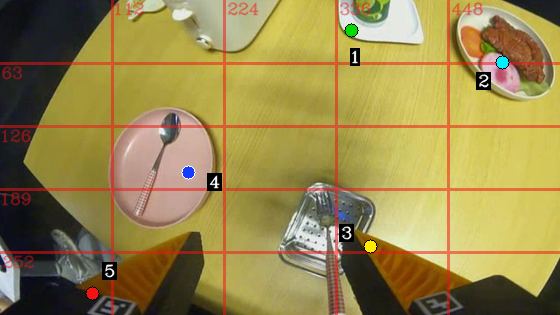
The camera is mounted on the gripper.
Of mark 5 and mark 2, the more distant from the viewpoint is mark 2.
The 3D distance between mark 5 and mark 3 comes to 121 mm.
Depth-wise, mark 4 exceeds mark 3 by 285 mm.
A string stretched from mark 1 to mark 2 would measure 260 mm.
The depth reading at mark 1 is 405 mm.
